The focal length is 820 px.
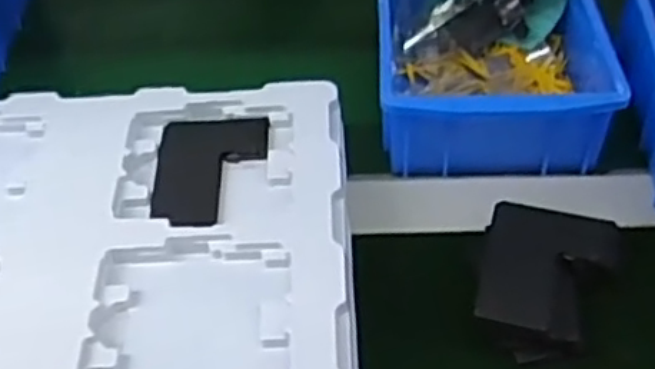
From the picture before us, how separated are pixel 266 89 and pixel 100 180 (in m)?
0.111

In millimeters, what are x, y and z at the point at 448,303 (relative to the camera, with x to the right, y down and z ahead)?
(61, 61, 416)

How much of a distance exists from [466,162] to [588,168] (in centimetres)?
7.3

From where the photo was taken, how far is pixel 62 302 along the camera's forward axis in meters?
0.381

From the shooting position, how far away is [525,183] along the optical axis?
0.475m

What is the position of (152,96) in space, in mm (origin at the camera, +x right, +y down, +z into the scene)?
(-103, -52, 480)

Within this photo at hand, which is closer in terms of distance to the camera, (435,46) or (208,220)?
(208,220)

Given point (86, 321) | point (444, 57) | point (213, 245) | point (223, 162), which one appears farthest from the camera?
point (444, 57)

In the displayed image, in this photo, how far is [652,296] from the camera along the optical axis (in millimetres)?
417

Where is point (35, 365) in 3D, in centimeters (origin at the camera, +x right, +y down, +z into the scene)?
(-12.7, 7.9, 35.9)

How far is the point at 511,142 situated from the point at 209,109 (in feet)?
0.575

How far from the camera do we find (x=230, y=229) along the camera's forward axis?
0.415 meters

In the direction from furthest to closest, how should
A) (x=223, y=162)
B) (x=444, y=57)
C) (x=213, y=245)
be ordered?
(x=444, y=57), (x=223, y=162), (x=213, y=245)

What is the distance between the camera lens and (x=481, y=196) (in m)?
0.469

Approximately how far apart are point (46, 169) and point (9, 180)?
0.020m

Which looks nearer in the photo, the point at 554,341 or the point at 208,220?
the point at 554,341

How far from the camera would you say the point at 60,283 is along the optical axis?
389mm

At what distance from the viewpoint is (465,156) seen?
477 millimetres

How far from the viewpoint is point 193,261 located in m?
0.410

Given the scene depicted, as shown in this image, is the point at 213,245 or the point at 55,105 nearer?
the point at 213,245

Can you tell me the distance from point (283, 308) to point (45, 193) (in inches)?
5.89

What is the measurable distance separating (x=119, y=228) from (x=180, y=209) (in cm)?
3.4

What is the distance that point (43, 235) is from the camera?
413 mm
